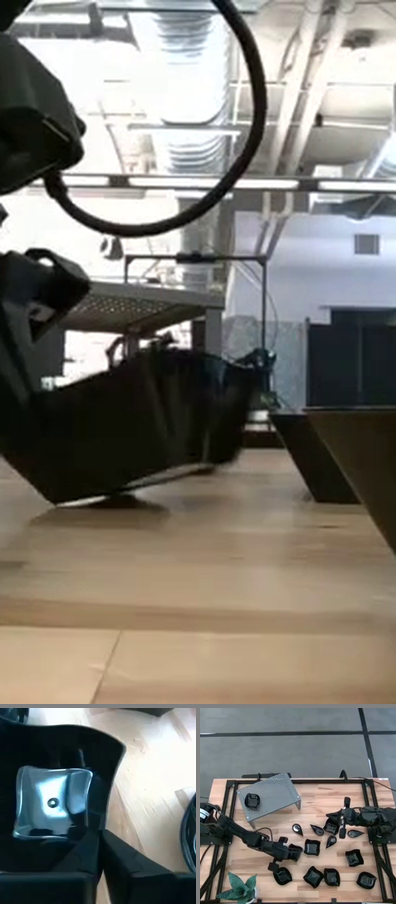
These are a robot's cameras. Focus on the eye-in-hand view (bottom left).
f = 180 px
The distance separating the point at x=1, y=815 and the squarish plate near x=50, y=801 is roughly 4.0 centimetres.
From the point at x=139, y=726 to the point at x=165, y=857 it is 12.4 centimetres.
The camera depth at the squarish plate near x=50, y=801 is 13.6 centimetres.
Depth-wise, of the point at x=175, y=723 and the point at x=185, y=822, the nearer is the point at x=185, y=822.
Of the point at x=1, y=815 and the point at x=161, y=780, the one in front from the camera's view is the point at x=1, y=815.
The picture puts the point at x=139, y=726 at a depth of 17.5 centimetres.
